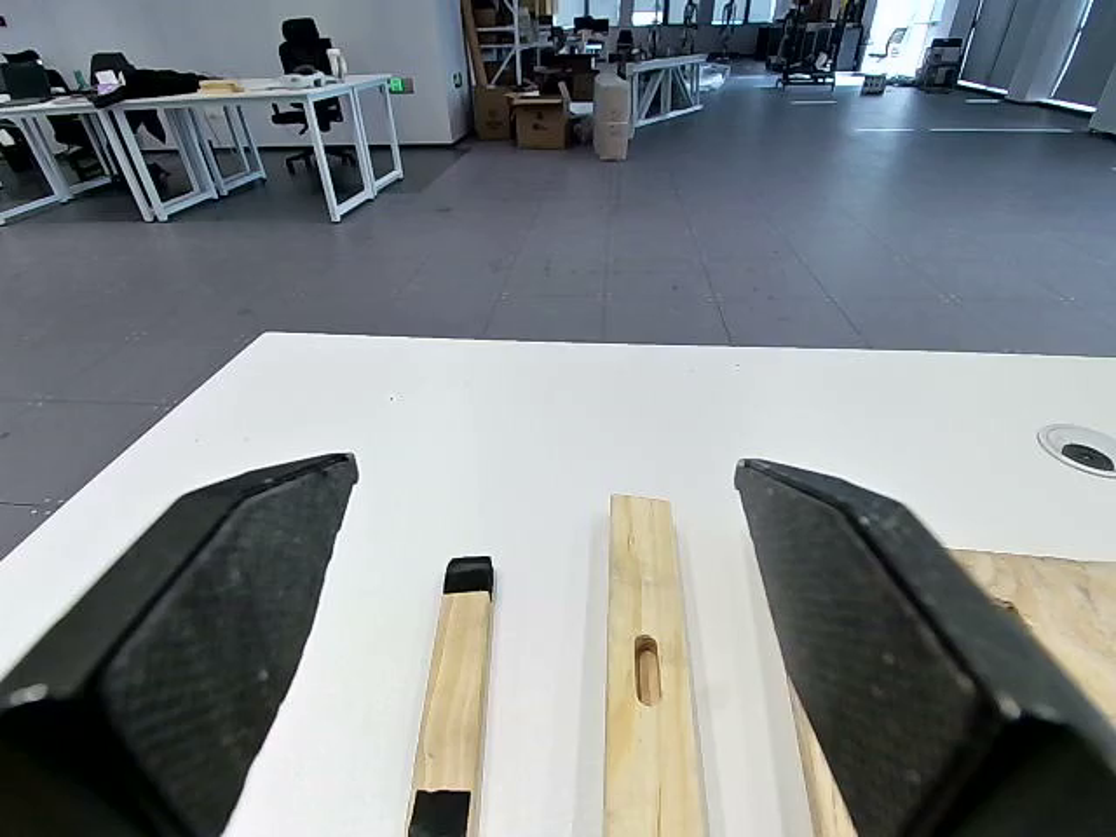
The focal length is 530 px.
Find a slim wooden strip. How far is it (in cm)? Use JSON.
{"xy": [653, 766], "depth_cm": 20.4}
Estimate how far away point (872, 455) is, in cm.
36.9
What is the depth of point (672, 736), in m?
0.21
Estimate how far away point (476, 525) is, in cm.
32.6
